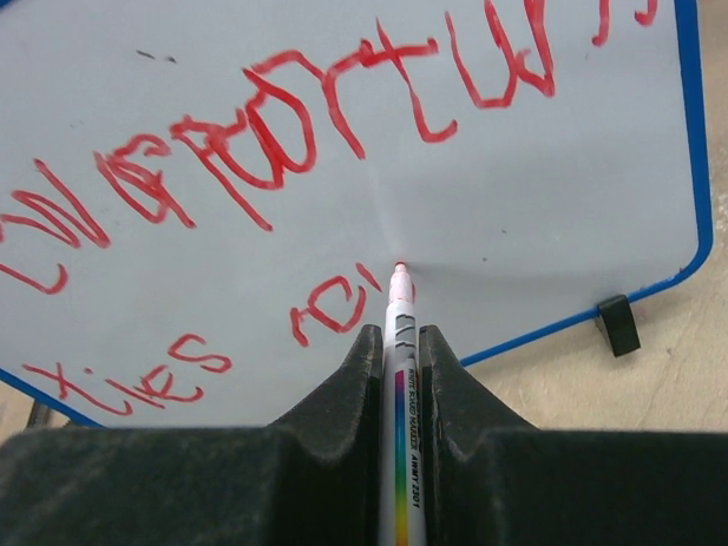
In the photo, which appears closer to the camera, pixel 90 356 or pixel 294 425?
pixel 294 425

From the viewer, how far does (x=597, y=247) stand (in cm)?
20.2

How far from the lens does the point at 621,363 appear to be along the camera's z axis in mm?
236

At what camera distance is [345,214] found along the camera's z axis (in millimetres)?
186

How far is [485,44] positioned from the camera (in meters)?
0.149

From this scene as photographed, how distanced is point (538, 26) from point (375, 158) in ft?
0.208

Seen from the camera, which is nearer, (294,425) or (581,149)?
(294,425)

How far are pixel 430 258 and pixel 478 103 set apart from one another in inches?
2.52

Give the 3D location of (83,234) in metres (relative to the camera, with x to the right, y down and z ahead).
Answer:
(-0.098, -0.014, 0.188)

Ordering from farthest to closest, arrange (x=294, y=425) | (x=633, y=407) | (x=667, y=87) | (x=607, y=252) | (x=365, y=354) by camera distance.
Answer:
(x=633, y=407) > (x=607, y=252) > (x=667, y=87) > (x=365, y=354) > (x=294, y=425)

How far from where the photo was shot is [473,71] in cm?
15.4

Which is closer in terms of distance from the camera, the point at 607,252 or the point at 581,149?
the point at 581,149

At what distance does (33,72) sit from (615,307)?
22.5cm

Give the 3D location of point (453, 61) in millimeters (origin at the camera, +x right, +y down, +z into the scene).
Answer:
(27, -63, 152)

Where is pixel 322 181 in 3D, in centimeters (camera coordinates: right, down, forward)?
(-1.4, -3.1, 17.7)

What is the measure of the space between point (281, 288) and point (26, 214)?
88mm

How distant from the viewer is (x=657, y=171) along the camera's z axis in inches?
7.03

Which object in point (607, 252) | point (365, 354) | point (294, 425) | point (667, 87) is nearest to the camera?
point (294, 425)

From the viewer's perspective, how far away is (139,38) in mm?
146

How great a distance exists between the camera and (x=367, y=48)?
14.9 centimetres

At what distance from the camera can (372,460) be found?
0.089 metres

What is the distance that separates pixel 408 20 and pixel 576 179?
0.082m

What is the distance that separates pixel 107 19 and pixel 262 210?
70 millimetres
